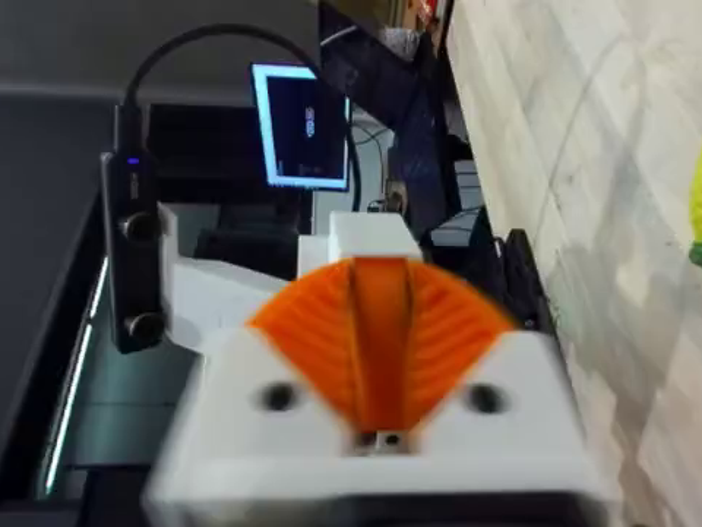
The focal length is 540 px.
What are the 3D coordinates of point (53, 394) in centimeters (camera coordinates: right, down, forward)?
(-125.2, 55.1, 229.8)

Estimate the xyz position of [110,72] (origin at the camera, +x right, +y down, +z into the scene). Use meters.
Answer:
(-1.404, -1.118, 3.153)

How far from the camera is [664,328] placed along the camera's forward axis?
0.274 meters

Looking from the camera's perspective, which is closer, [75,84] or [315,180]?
[315,180]

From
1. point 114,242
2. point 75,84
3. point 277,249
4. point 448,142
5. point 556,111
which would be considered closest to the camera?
point 114,242

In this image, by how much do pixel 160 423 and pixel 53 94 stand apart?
210.7 centimetres

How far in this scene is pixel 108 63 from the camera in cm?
313.2

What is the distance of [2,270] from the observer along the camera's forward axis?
239.4 centimetres

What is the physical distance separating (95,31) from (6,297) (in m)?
1.639

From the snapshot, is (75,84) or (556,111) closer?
(556,111)

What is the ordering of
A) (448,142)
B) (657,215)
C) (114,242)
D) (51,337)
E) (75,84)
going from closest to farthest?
(657,215) → (114,242) → (448,142) → (51,337) → (75,84)

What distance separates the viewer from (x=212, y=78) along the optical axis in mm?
3281

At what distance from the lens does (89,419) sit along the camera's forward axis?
341.0 cm

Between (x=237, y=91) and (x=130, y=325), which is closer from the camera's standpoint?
(x=130, y=325)

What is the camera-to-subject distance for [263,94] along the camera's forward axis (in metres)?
2.041

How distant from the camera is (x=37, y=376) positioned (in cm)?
215.2

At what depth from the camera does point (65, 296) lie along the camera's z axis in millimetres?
2472

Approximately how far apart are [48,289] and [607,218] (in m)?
2.532

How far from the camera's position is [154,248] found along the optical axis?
0.329 m

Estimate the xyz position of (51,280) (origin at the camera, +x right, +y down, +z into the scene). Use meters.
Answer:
(-1.324, 0.074, 2.413)

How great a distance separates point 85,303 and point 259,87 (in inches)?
59.70

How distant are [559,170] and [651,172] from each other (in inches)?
4.60

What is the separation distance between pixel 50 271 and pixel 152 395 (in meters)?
1.375
